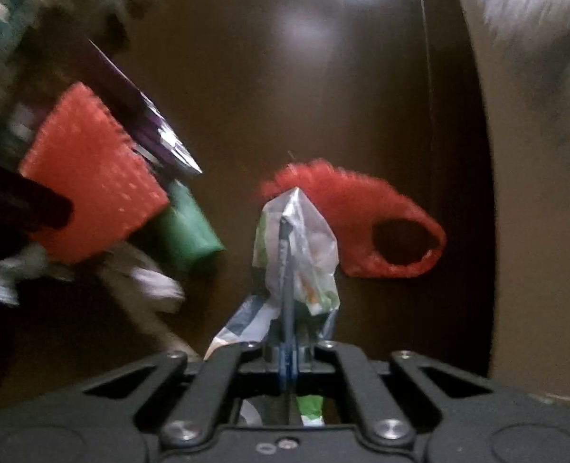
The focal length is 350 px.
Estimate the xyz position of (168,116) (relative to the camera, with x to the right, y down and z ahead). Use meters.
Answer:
(-0.163, -0.163, 0.465)

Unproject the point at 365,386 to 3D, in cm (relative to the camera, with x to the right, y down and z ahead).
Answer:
(1.8, 3.4, 7.1)

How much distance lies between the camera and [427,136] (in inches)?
18.03

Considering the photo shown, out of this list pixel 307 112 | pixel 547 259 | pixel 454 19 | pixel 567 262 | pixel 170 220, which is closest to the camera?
pixel 567 262

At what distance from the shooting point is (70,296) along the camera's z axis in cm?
37.8

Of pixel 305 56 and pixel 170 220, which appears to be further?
pixel 305 56

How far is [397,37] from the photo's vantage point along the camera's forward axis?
0.526 meters

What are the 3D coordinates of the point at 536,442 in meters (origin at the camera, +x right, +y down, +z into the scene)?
(0.045, 0.037, 0.043)

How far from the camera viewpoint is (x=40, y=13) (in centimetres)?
27.4

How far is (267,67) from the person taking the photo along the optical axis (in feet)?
1.627

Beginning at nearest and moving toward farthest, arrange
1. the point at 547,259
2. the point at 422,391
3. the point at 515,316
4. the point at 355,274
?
1. the point at 422,391
2. the point at 547,259
3. the point at 515,316
4. the point at 355,274

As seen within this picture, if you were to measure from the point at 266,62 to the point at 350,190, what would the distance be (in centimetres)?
27.0

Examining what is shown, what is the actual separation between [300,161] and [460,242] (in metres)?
0.226

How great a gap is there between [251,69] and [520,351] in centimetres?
48.9

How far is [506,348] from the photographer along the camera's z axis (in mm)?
190

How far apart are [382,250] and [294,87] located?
0.263 m

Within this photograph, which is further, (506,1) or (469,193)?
(469,193)

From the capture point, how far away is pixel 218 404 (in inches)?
2.58

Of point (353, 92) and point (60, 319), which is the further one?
point (353, 92)

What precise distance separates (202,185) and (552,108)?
1.236 feet

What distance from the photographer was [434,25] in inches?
21.40

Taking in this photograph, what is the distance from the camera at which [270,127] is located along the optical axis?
1.504 feet

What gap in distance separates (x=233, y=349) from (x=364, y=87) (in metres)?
0.478
